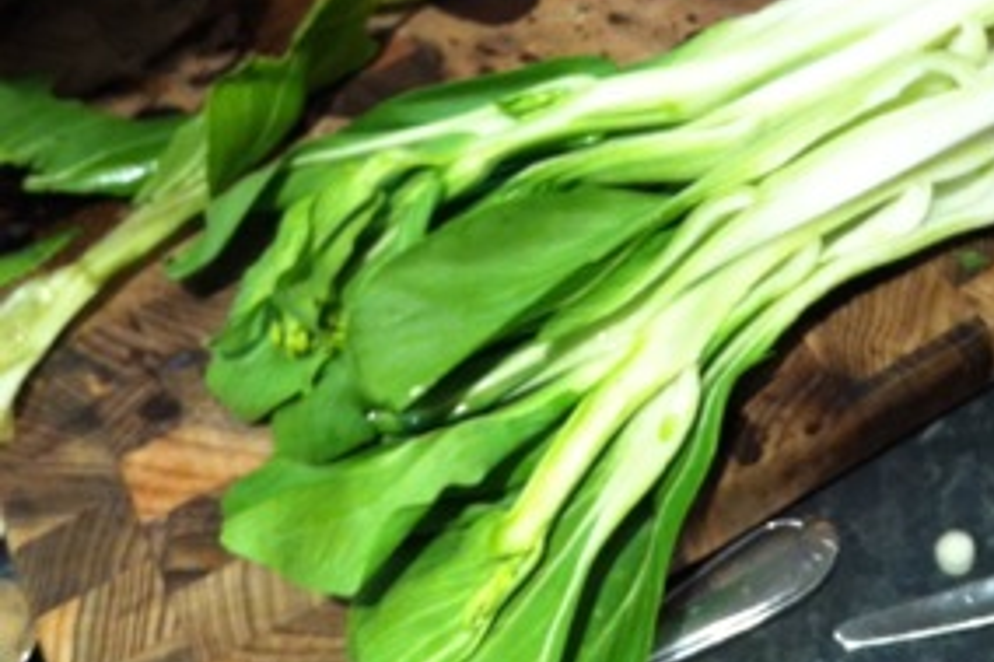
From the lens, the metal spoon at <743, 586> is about 917 millimetres away.
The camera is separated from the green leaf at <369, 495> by 857 millimetres.
